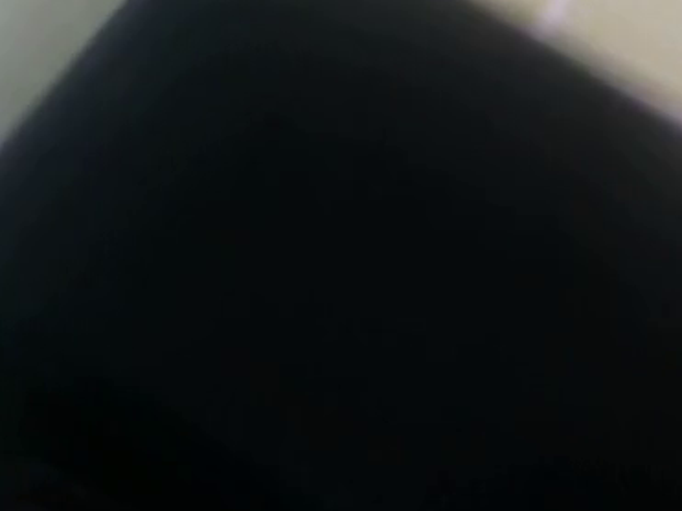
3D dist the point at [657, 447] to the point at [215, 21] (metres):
0.083
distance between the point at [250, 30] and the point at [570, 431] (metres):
0.070
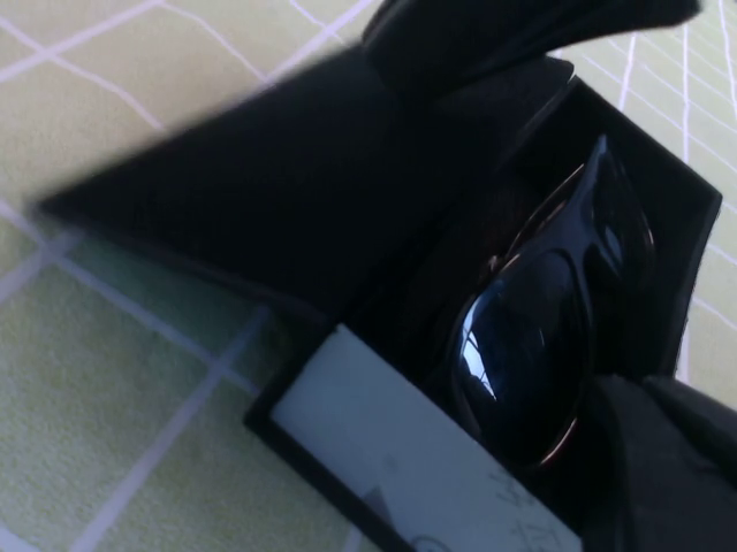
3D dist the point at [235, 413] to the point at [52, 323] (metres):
0.037
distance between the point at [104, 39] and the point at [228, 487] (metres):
0.124
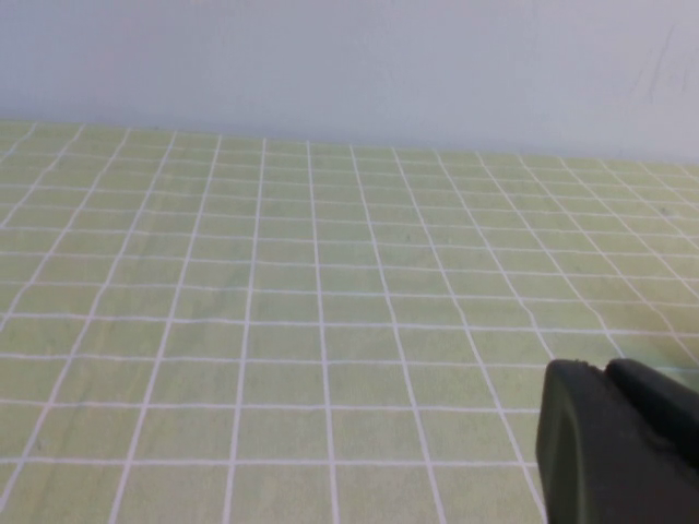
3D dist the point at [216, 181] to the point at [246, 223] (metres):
0.101
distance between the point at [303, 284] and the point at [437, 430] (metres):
0.175
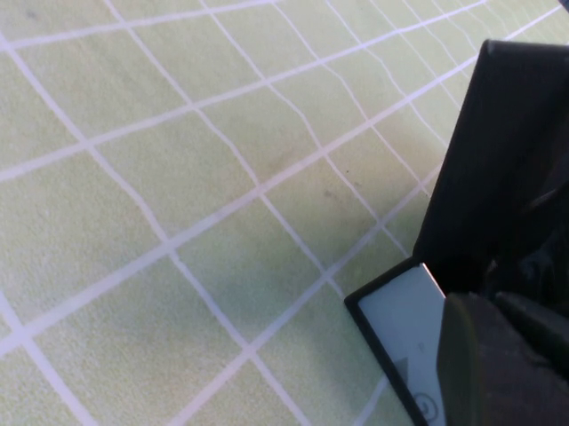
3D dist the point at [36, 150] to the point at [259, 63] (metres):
0.114
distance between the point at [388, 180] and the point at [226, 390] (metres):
0.137
